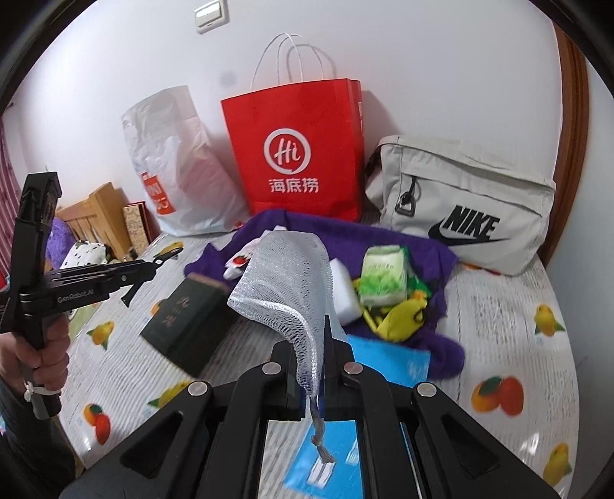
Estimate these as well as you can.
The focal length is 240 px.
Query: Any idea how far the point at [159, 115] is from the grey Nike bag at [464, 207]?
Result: 20.8 inches or so.
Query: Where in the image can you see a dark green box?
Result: [184, 319]
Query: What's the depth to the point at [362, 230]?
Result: 15.3 inches, roughly.
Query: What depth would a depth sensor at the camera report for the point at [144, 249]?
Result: Depth: 31.0 inches.
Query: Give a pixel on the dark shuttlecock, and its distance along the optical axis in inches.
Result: I can't answer that: there isn't a dark shuttlecock in the photo.
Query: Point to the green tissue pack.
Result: [384, 276]
